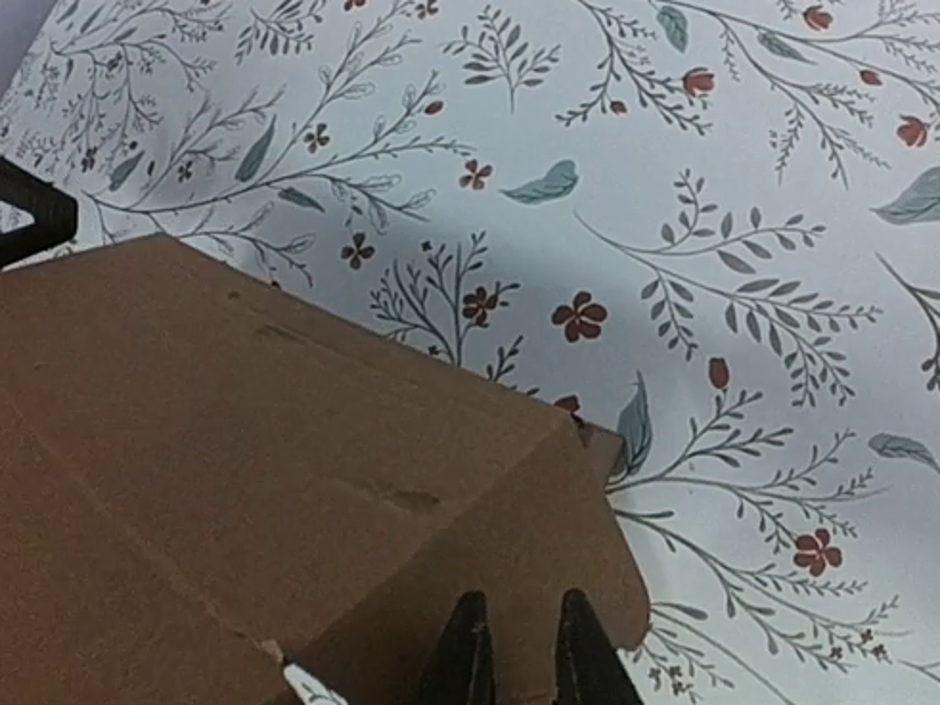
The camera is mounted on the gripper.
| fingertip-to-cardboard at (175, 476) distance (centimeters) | 6.3 |
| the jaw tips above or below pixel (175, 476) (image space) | below |
